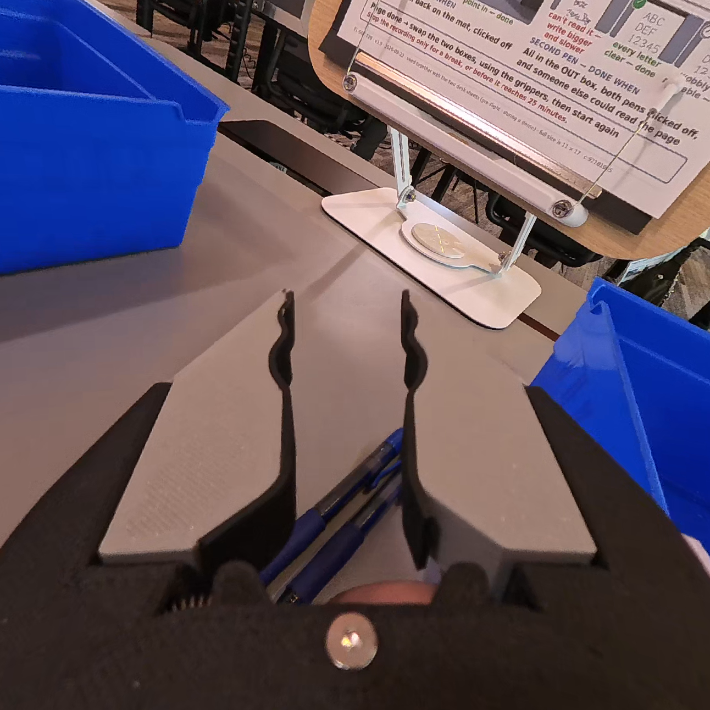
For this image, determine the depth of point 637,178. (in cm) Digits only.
28.1
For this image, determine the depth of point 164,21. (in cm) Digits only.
368.4
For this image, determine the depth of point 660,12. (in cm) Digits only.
25.5
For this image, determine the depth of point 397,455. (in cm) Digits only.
24.7
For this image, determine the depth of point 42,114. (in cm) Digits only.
19.4
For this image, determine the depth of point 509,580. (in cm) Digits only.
6.5
